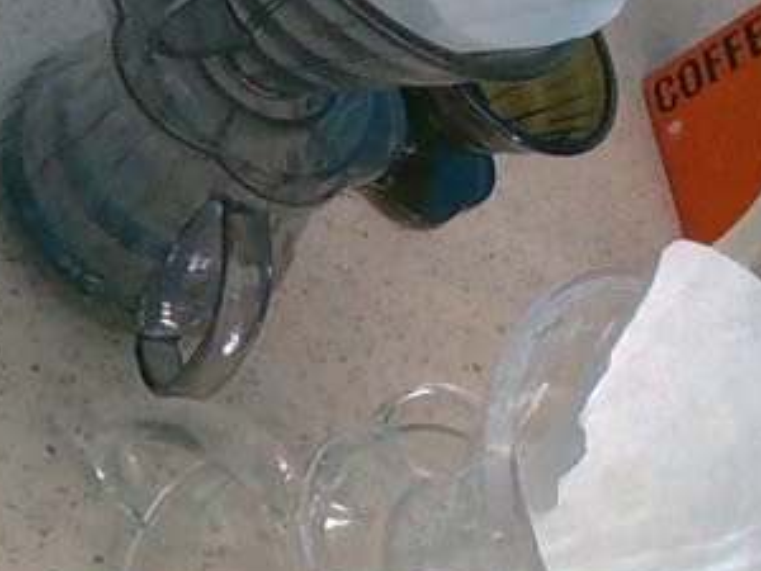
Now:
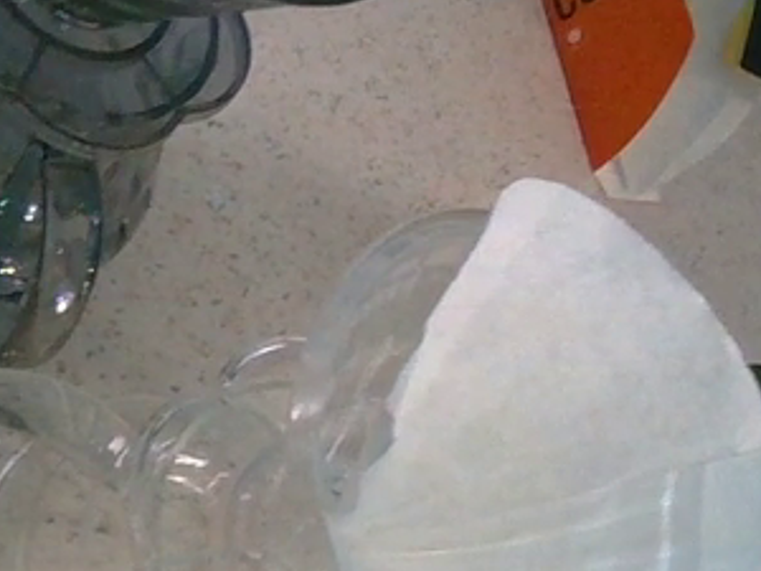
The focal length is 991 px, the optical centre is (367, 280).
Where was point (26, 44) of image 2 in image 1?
[220, 109]
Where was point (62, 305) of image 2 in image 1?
[228, 347]
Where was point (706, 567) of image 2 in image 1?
out of view
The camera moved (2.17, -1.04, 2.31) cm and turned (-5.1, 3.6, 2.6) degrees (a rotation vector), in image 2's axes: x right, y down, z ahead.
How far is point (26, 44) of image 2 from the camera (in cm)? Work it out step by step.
Match in image 1: (220, 109)
Lens distortion: small
Corrected for the turn = (220, 109) rotated by (5.1, -3.6, -2.6) degrees = (142, 22)
Parallax in x = 142 - 26 = 116 px
Pixels from centre = 142 - 367 = -225 px
Depth = (focal length · move right - pixels from centre · move ahead) / parallax = (991 · 2.17 - (-225) · 2.31) / 116 = (2150.47 - (-519.75)) / 116 = 2670.22 / 116 = 23.0 cm
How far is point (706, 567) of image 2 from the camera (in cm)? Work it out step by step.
Match in image 1: out of view, so can't triangulate
Depth ≈ 19.1 cm
